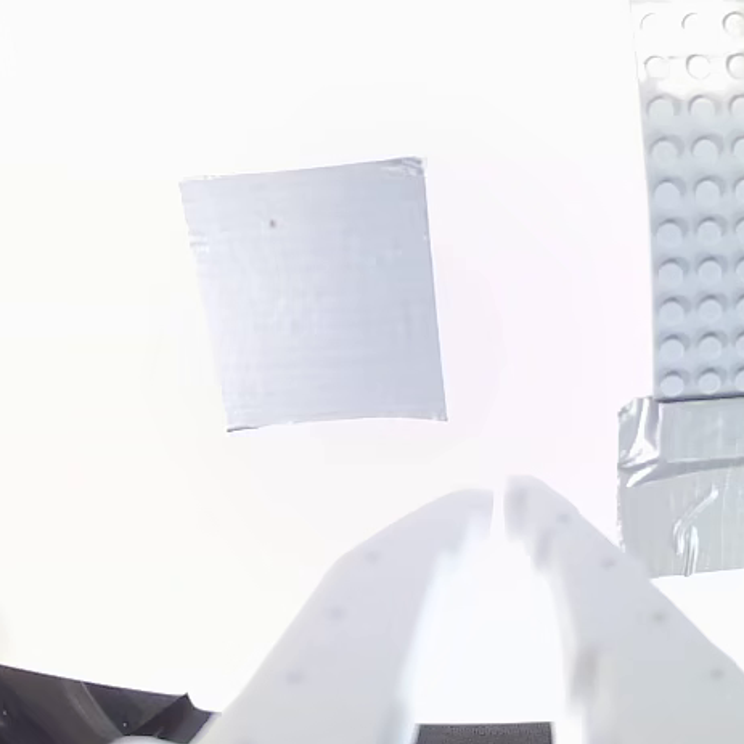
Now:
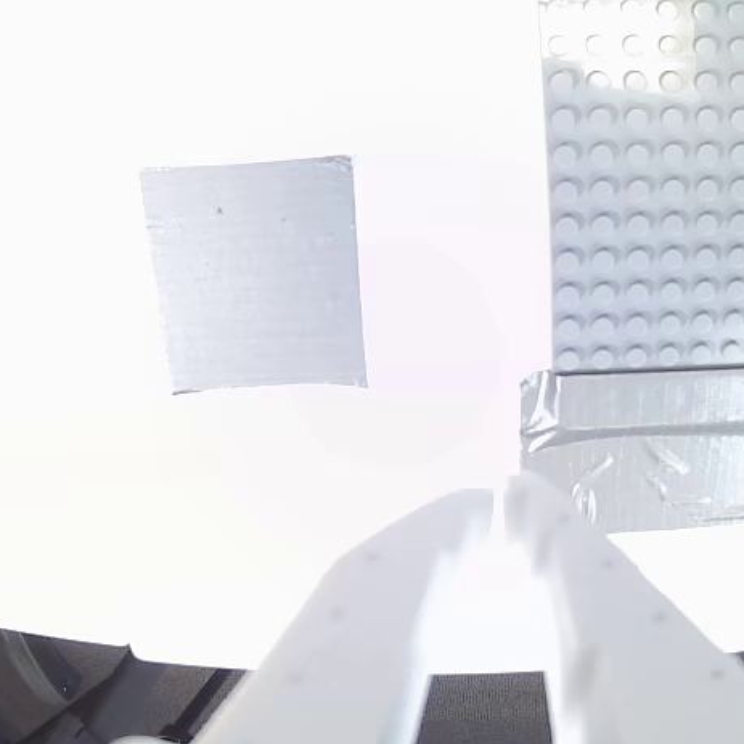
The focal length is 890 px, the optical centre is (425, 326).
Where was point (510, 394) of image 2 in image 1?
[608, 425]
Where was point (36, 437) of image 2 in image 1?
[76, 477]
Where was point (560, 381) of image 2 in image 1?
[662, 409]
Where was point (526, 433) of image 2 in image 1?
[624, 466]
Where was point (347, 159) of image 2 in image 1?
[418, 162]
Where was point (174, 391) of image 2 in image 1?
[228, 428]
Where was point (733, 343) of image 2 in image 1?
out of view
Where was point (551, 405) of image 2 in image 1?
[653, 435]
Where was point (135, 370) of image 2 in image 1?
[184, 404]
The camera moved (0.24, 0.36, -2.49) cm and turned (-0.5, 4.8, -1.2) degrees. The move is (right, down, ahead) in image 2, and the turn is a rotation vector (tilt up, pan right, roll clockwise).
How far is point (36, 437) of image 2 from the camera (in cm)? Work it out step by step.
In image 1: (76, 477)
Lens distortion: too large to triangulate
Depth ~ 22.6 cm
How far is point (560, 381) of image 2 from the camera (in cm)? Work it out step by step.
In image 1: (662, 409)
Lens distortion: too large to triangulate
Depth ~ 20.8 cm
